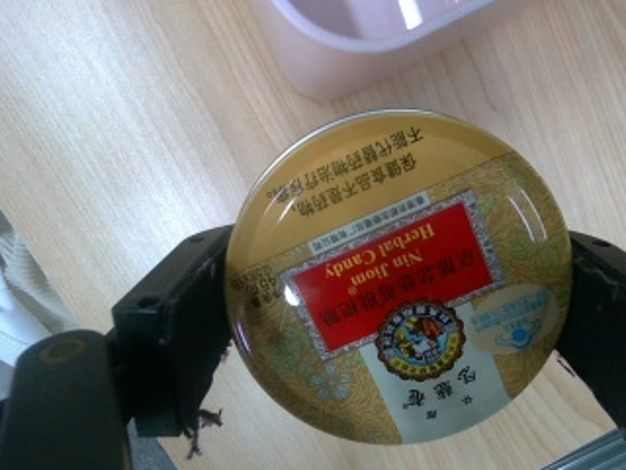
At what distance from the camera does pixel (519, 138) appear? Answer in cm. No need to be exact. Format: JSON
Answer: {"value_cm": 23}
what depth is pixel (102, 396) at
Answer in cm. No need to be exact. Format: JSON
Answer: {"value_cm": 6}
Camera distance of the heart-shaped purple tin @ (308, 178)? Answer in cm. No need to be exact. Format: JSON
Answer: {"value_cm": null}
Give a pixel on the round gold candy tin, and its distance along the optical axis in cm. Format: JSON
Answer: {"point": [400, 275], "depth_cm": 8}
